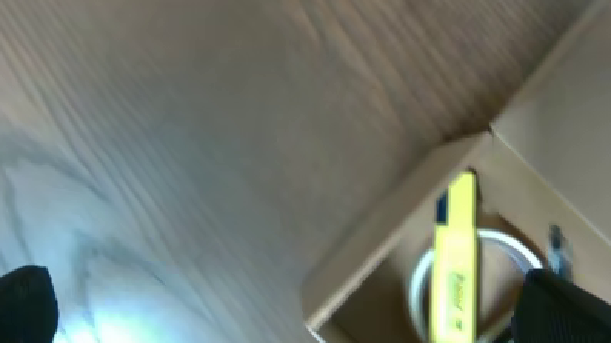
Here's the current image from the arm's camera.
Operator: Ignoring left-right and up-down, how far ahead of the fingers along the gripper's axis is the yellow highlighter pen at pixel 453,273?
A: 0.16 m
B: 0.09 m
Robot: A
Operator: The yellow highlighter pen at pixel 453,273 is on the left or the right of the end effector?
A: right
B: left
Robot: A
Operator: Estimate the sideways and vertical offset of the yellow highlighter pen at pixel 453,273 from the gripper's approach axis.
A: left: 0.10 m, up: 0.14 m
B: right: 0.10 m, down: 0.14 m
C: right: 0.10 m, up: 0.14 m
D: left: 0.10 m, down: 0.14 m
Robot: B
